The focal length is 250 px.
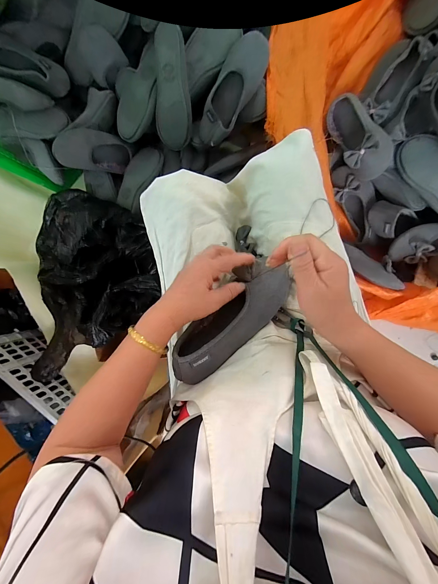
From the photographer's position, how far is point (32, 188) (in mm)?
893

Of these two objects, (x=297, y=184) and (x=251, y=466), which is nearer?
(x=251, y=466)

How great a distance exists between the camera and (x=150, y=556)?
0.157m

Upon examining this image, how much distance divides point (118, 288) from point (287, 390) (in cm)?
46.4

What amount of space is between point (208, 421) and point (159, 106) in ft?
2.447

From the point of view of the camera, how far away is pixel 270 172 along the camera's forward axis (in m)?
0.400

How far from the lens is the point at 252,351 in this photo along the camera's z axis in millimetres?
349

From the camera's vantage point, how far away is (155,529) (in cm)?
16.7

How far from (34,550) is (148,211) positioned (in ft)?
1.398

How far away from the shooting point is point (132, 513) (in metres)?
0.172

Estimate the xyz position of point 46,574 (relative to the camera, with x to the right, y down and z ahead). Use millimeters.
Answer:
(-118, 193, 172)

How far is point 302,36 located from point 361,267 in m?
0.618

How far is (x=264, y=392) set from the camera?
0.261 metres

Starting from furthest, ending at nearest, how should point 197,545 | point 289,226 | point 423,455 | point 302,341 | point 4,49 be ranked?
point 4,49 → point 289,226 → point 302,341 → point 423,455 → point 197,545

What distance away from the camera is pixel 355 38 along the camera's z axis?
72.1cm

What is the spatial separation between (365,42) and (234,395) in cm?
101.9

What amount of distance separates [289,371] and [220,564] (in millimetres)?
172

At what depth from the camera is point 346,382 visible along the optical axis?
0.246 m

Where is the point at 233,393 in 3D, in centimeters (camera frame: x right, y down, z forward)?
(1.6, 11.0, 27.4)

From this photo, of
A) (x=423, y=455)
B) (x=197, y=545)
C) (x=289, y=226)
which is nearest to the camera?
(x=197, y=545)

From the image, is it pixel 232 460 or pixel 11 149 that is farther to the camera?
pixel 11 149

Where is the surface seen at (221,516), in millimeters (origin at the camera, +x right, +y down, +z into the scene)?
(2, 141, 158)

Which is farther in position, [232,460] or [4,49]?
[4,49]
